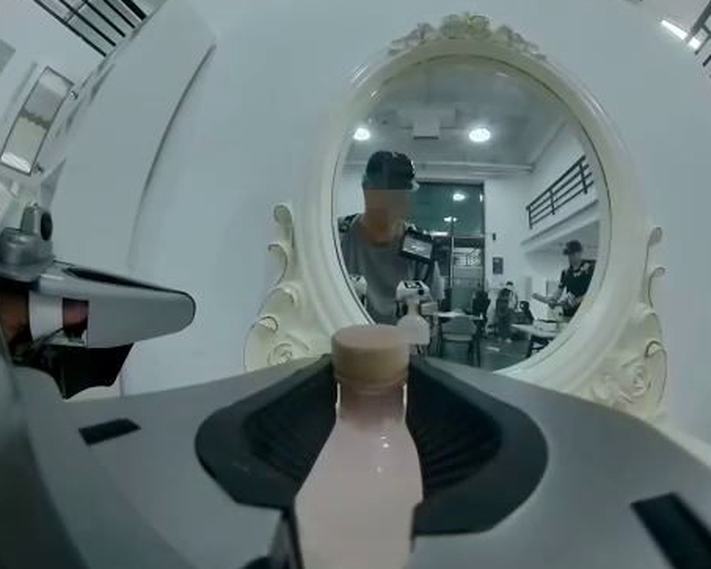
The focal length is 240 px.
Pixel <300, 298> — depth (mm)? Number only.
340
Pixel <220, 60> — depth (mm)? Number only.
509
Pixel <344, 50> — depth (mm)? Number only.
380
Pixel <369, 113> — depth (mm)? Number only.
362
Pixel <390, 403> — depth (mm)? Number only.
109
